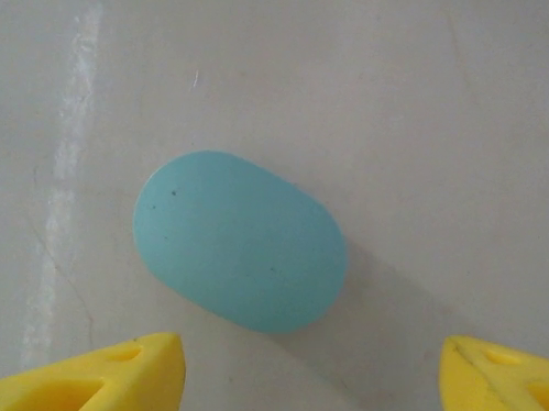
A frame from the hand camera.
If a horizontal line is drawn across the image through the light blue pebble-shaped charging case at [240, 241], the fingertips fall below it.
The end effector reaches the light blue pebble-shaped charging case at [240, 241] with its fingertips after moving 2 centimeters left, 1 centimeter up and 3 centimeters forward.
